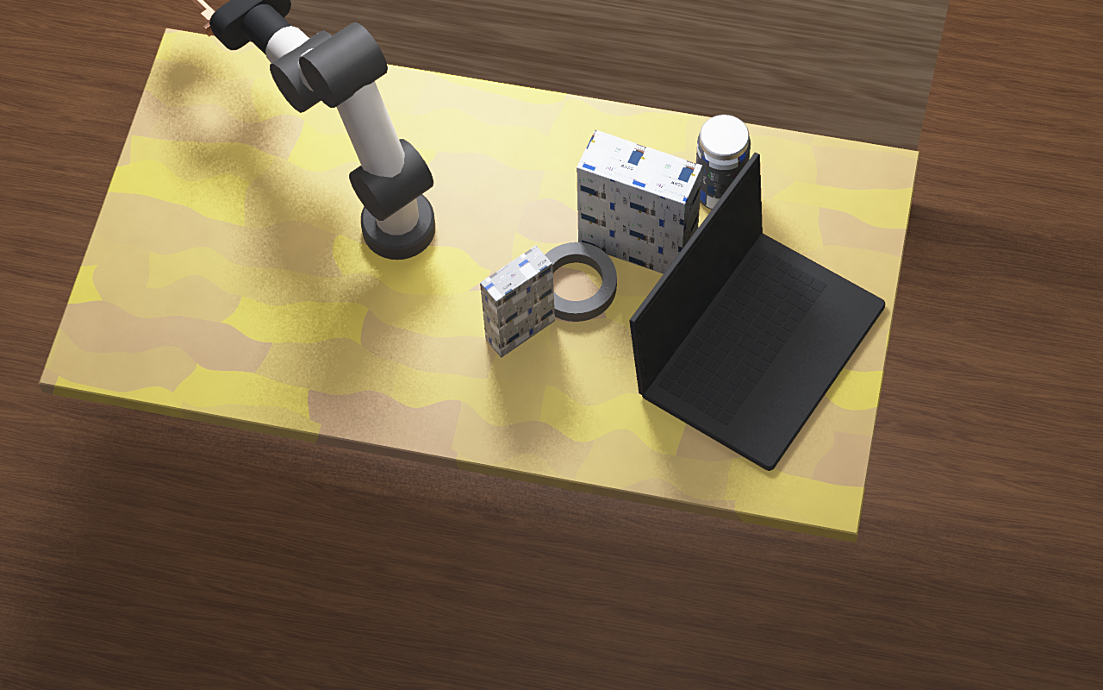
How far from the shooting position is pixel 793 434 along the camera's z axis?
3071mm

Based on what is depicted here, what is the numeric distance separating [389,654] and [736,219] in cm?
103.1

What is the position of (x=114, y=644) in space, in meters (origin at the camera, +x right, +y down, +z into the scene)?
(-0.713, 0.488, 3.707)

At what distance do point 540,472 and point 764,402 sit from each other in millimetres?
320

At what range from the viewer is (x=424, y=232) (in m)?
3.21

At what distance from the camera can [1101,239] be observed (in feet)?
13.22

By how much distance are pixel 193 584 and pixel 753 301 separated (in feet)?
3.76

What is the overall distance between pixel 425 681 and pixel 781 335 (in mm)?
924

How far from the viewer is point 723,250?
3.11 metres

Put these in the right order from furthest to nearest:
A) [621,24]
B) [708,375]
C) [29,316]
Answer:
[29,316] > [621,24] > [708,375]

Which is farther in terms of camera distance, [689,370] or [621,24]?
[621,24]

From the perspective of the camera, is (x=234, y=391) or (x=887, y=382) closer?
(x=234, y=391)

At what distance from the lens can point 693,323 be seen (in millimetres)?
3143

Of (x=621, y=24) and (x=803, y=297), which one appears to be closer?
(x=803, y=297)

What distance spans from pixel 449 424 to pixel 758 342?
441mm

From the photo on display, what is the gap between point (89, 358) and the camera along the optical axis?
316.4 cm

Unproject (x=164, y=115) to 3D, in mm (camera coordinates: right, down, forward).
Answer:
(-571, -339, 3355)

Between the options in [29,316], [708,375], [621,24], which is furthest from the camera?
[29,316]

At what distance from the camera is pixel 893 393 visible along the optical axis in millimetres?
3893

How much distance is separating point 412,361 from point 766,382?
48.9cm

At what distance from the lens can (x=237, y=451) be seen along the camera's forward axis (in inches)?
152.31

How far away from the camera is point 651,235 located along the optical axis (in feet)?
10.27

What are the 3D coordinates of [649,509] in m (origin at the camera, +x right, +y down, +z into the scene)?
(0.163, 0.274, 3.801)
